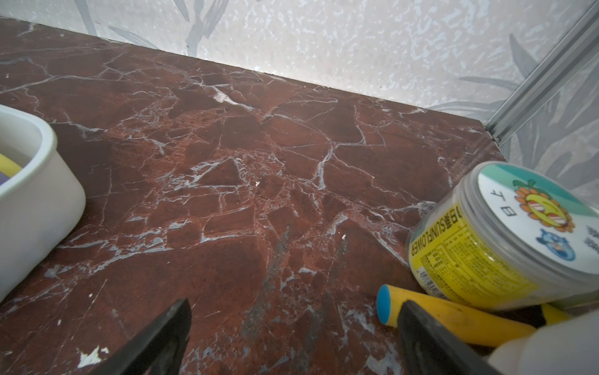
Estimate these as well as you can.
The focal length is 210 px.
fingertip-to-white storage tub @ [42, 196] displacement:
6.6 in to the left / 0.9 in up / 2.3 in forward
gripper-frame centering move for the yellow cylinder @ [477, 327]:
4.9 in to the right / 2.2 in down
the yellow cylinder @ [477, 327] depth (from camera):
5.6 in
